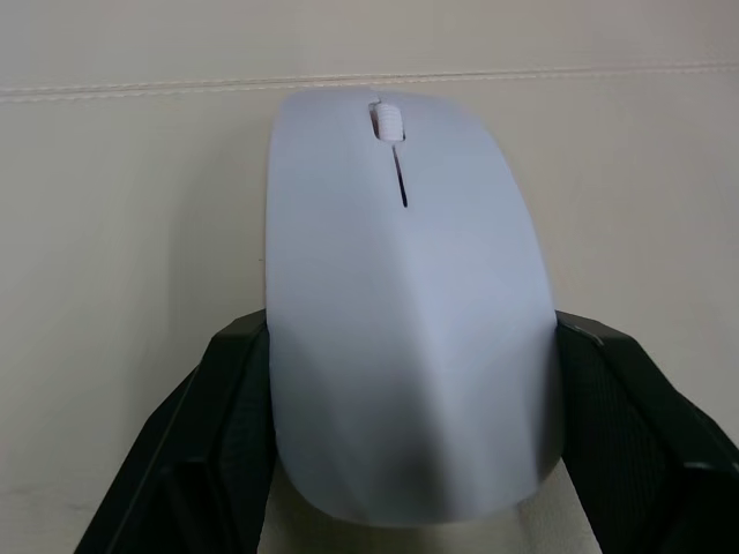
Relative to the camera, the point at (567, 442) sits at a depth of 8.3 cm.
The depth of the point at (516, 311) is 8.3 cm.
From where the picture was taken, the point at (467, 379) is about 7.6 cm away.
